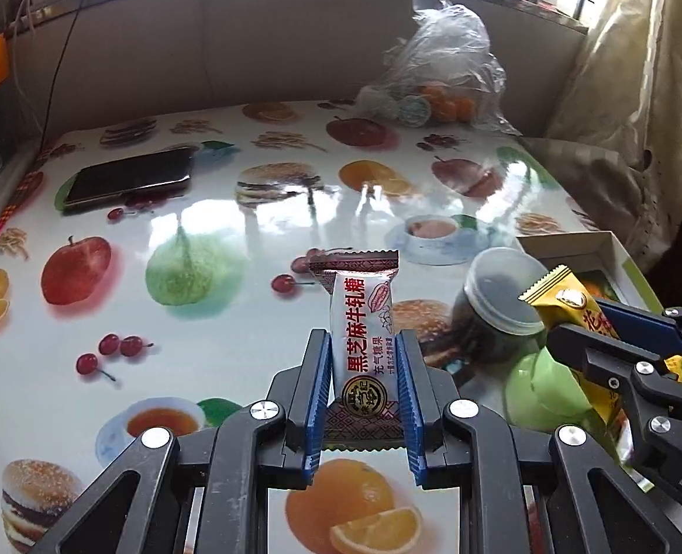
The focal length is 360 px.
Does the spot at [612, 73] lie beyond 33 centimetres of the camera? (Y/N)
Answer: Y.
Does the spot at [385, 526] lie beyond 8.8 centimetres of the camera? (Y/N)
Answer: Y.
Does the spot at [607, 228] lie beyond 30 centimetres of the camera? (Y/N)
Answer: Y.
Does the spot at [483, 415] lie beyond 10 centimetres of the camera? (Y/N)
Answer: N.
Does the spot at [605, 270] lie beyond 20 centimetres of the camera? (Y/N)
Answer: Y.
